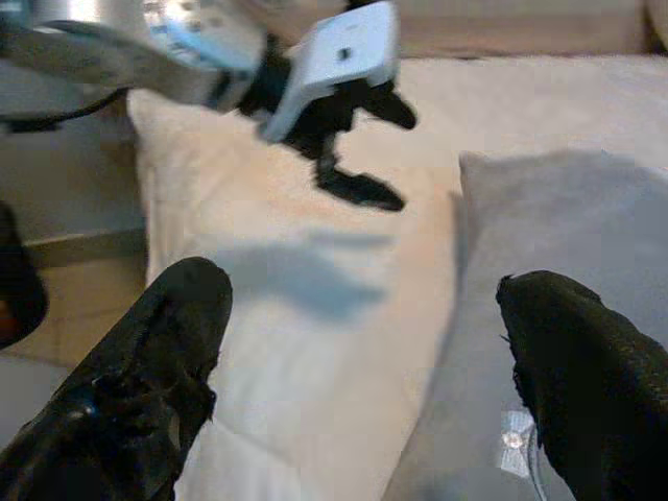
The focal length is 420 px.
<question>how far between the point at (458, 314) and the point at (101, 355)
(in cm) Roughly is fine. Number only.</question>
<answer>31</answer>
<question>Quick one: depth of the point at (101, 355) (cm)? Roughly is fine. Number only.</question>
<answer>7</answer>
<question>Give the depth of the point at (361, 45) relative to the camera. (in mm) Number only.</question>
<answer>207</answer>
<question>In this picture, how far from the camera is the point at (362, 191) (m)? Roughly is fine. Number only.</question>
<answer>0.28</answer>
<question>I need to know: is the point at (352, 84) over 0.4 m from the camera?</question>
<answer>No.</answer>
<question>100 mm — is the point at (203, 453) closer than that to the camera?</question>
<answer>No.</answer>
